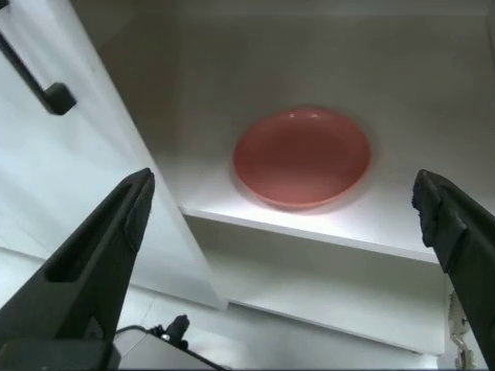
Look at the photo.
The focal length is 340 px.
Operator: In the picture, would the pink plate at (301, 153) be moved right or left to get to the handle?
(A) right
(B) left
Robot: B
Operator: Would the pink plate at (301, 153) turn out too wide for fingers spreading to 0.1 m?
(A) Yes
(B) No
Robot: A
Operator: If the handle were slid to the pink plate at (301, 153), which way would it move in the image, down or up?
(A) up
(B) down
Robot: B
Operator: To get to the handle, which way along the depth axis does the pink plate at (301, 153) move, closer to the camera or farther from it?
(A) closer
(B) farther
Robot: A
